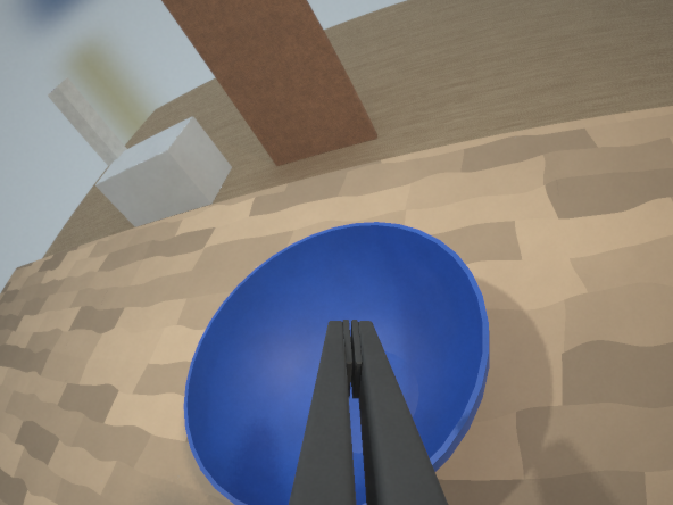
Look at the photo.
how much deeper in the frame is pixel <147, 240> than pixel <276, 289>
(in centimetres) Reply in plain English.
About 29.8 cm.

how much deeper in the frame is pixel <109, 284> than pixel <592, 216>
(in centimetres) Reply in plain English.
About 28.7 cm.

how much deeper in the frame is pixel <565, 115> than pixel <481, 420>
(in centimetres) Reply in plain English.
About 146.4 cm.

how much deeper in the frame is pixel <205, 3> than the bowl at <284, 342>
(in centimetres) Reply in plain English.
About 144.7 cm.

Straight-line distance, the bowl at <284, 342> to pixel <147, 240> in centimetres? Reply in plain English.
roughly 39.9 cm

